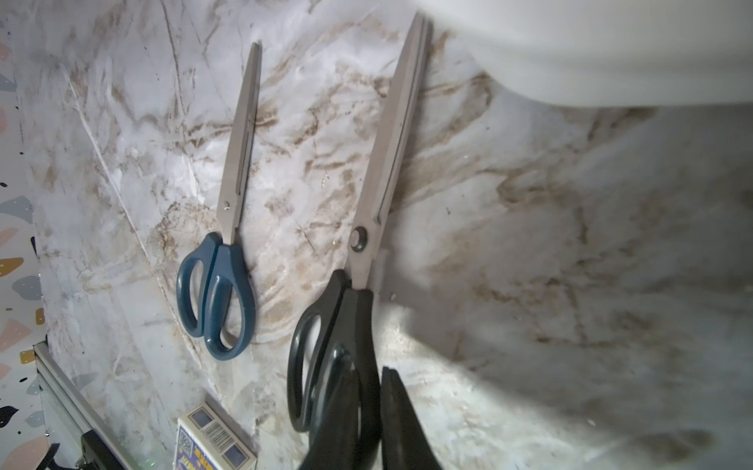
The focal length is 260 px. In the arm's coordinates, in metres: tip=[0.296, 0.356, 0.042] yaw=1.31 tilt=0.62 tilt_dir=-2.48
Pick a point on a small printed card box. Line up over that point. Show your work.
Small printed card box: pixel (211, 443)
Where the gripper would land: (400, 351)
Gap right in the picture ~ -0.127 m
Gap up in the picture ~ -0.088 m
Picture right, in the arm's axes = (cos(yaw), sin(yaw)) = (cos(1.31), sin(1.31)) = (0.258, 0.966)
Picture up, in the arm's axes = (-sin(yaw), cos(yaw)) = (-0.966, 0.258)
Move = gap right * picture right + gap up * picture up = -0.127 * (0.258, 0.966) + (-0.088) * (-0.966, 0.258) = (0.052, -0.145) m
Goal = tip + move = (0.296, 0.356) + (0.052, -0.145) = (0.348, 0.211) m
Length of the move = sqrt(0.052**2 + (-0.145)**2) = 0.154 m
Lined up already (within 0.02 m)? 0.154 >= 0.02, so no
